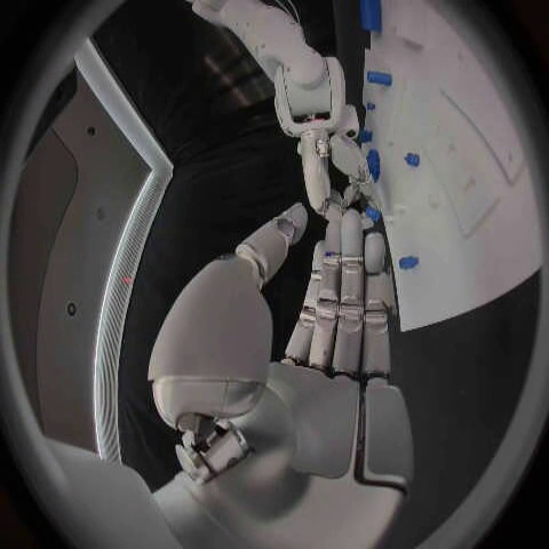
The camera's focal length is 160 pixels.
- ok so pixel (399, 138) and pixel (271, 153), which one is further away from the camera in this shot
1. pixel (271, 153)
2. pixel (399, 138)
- 1.
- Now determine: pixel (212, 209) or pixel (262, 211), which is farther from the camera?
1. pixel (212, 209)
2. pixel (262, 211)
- 1.
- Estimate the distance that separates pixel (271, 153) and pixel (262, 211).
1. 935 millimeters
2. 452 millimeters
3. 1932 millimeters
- 2.
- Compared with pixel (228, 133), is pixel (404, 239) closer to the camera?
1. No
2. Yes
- 2.
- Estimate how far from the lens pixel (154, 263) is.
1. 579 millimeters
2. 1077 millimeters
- 2.
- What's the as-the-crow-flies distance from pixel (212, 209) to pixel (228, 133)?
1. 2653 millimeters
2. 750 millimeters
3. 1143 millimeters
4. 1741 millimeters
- 2.
